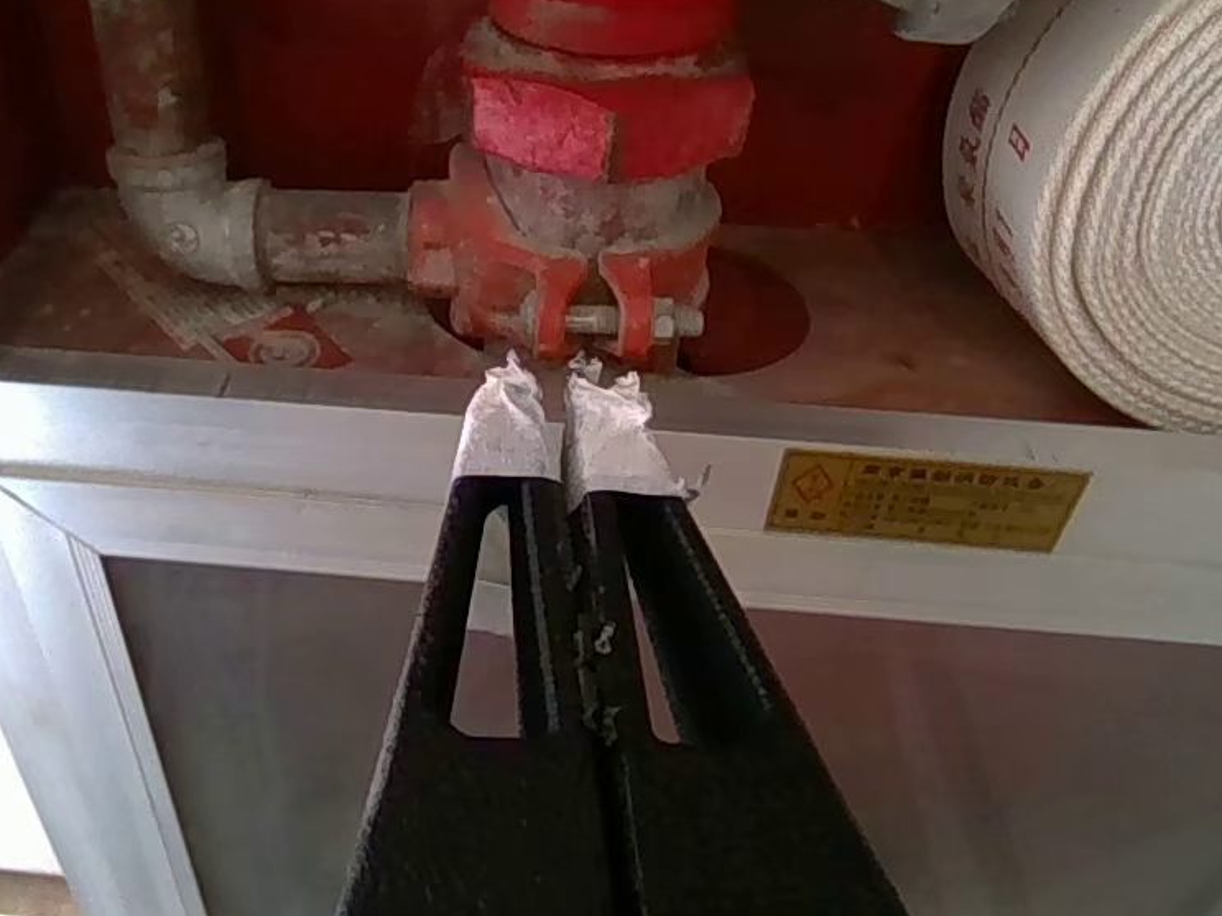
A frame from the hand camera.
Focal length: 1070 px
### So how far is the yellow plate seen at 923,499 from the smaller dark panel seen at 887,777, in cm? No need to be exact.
Approximately 15 cm

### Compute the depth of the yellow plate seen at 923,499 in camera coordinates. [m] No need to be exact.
Approximately 0.33 m

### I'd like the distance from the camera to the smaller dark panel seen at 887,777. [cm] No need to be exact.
Approximately 43 cm

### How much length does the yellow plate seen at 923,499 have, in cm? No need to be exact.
Approximately 9 cm

